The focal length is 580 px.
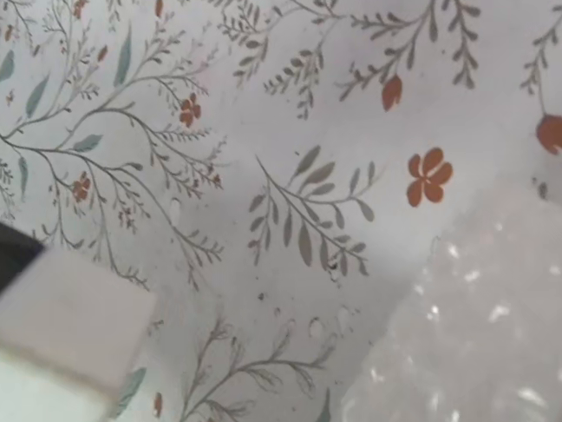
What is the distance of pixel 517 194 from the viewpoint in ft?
0.494

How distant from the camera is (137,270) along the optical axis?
0.896 ft

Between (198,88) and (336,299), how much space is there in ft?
0.392

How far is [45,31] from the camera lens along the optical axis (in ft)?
1.268

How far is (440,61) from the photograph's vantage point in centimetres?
17.6

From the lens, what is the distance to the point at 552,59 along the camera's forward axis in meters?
0.151

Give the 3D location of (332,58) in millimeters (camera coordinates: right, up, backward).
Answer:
(20, 51, -209)

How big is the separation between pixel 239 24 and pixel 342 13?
5.6cm

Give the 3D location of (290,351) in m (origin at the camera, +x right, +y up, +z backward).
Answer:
(0.005, -0.045, -0.200)

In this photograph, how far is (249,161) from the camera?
0.757 feet

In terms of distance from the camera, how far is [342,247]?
0.191 metres

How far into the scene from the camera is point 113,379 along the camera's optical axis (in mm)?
79

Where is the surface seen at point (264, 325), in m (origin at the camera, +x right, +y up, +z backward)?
(-0.004, -0.038, -0.211)

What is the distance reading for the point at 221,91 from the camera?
0.821 feet

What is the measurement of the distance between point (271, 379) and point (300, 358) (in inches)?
0.58

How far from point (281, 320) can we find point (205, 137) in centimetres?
8.7
